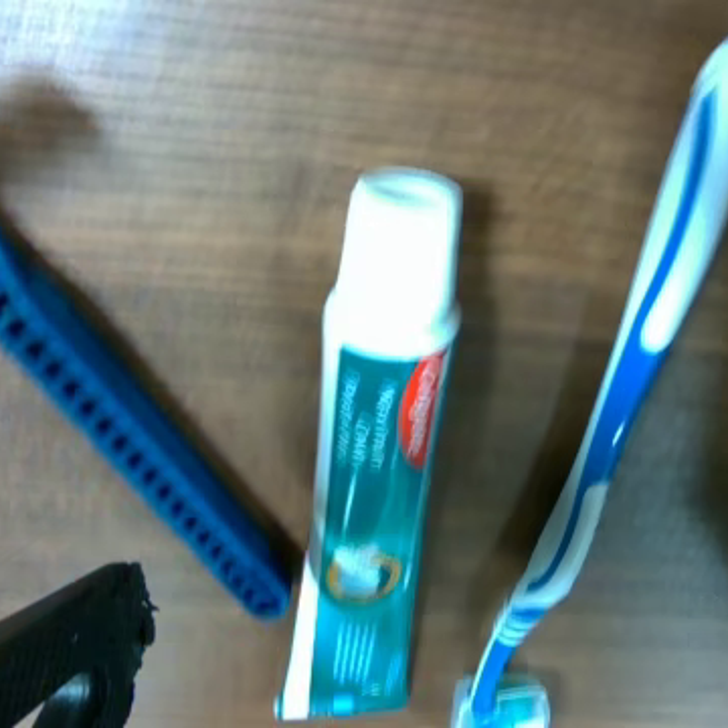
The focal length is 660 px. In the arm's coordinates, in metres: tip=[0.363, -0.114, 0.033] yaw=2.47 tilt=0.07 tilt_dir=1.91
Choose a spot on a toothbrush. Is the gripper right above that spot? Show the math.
Toothbrush: pixel (720, 110)
Spot straight below the gripper: (448, 425)
Error right in the picture ≈ 0.040 m
Error up in the picture ≈ 0.062 m
Picture right, in the arm's axes = (cos(yaw), sin(yaw)) = (cos(2.47), sin(2.47)) = (-0.783, 0.622)
Picture up, in the arm's axes = (-sin(yaw), cos(yaw)) = (-0.622, -0.783)
Move = error right × picture right + error up × picture up = 0.040 × (-0.783, 0.622) + 0.062 × (-0.622, -0.783) = (-0.070, -0.024) m
Target = tip + move = (0.363, -0.114) + (-0.070, -0.024) = (0.293, -0.138) m
Length of the move = √((-0.070)² + (-0.024)²) = 0.074 m
Lined up (within 0.02 m)? 0.074 ≥ 0.02, so no
